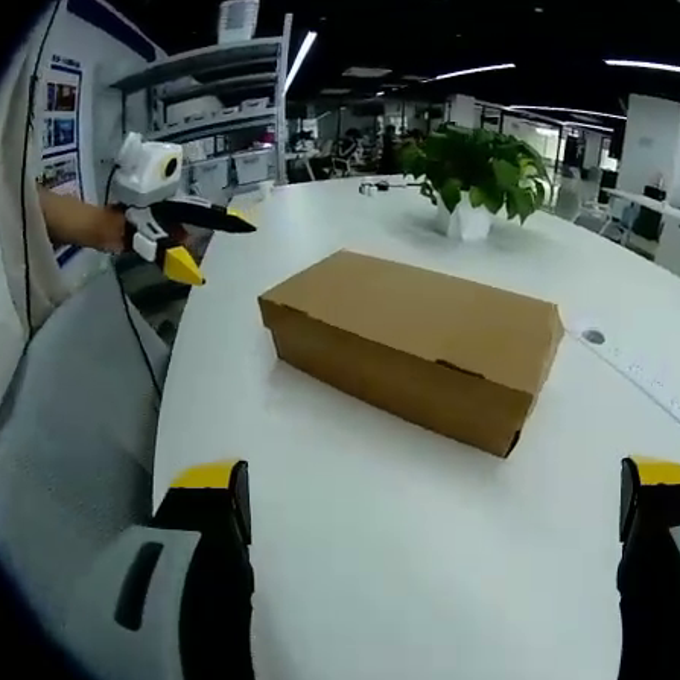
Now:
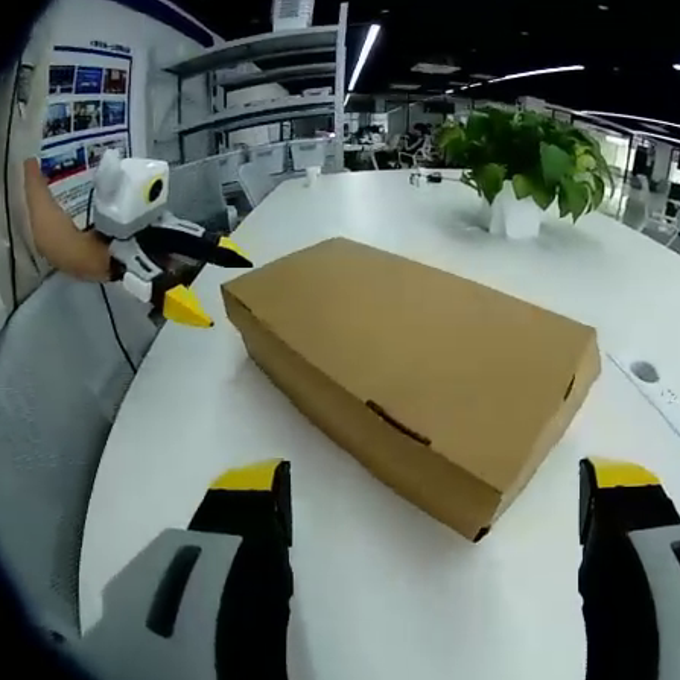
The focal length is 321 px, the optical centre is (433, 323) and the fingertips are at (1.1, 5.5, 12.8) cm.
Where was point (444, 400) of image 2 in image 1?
[481, 352]
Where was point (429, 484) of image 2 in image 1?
[475, 412]
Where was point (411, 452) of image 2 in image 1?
[465, 388]
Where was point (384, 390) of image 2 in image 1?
[444, 350]
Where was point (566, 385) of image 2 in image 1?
[547, 339]
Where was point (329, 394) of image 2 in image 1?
[389, 364]
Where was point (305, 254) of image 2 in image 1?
[322, 266]
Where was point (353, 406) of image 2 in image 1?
[417, 366]
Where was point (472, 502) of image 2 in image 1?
[508, 415]
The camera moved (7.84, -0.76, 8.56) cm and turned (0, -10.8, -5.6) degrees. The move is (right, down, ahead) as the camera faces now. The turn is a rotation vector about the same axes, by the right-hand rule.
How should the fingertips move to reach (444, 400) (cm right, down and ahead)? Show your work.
Match in image 1: (481, 352)
Lens distortion: small
Corrected for the turn = (481, 352) rotated by (0, 10.8, 5.6) degrees = (542, 361)
Parallax in x = 542 - 444 = 98 px
Pixels from centre = 542 - 433 = 109 px
Depth = (focal length × move right - pixels from centre × move ahead) / parallax = (321 × 7.84 - 109 × 8.56) / 98 = (2516.64 - 933.04) / 98 = 1583.6 / 98 = 16.2 cm
Right of the camera = (x - centre x) × depth / focal length = (444 - 433) × 16.2 / 321 = 0.6 cm
Down from the camera = (y - centre y) × depth / focal length = (400 - 323) × 16.2 / 321 = 3.9 cm
Offset = (right, down, depth) - fingertips = (0.6, 3.9, 16.2) - (1.1, 5.5, 12.8) = (-0.5, -1.6, 3.4) cm
Between the fingers? no
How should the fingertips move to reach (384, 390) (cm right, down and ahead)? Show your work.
Match in image 1: (444, 350)
Lens distortion: small
Corrected for the turn = (444, 350) rotated by (0, 10.8, 5.6) degrees = (503, 355)
Parallax in x = 503 - 384 = 119 px
Pixels from centre = 503 - 433 = 70 px
Depth = (focal length × move right - pixels from centre × move ahead) / parallax = (321 × 7.84 - 70 × 8.56) / 119 = (2516.64 - 599.2) / 119 = 1917.44 / 119 = 16.1 cm
Right of the camera = (x - centre x) × depth / focal length = (384 - 433) × 16.1 / 321 = -2.5 cm
Down from the camera = (y - centre y) × depth / focal length = (390 - 323) × 16.1 / 321 = 3.4 cm
Offset = (right, down, depth) - fingertips = (-2.5, 3.4, 16.1) - (1.1, 5.5, 12.8) = (-3.6, -2.1, 3.3) cm
Between the fingers? no
